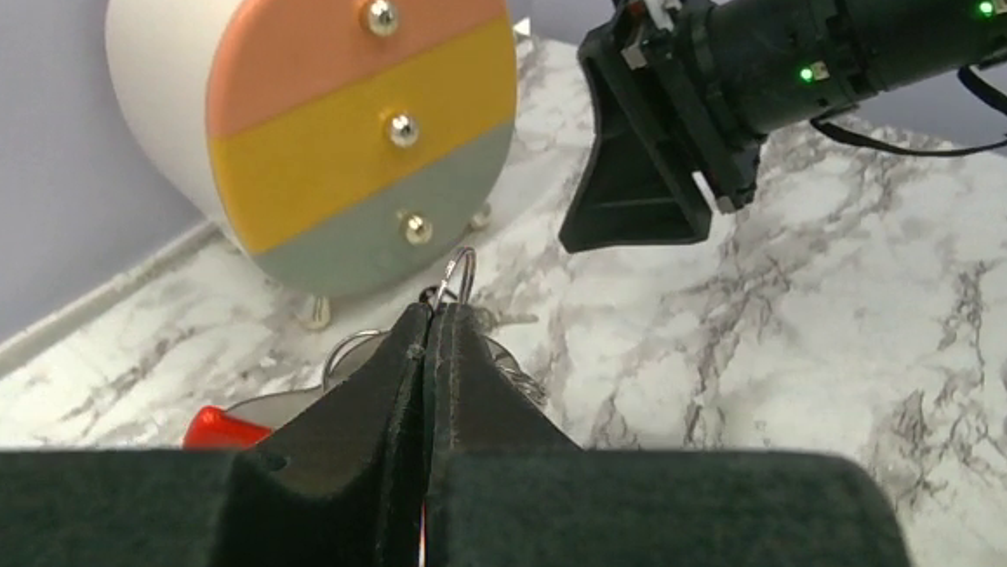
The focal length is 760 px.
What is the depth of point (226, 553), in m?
0.032
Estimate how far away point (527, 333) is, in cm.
51.1
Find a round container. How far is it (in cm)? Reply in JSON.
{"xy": [313, 42], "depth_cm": 41.7}
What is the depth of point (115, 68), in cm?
50.4
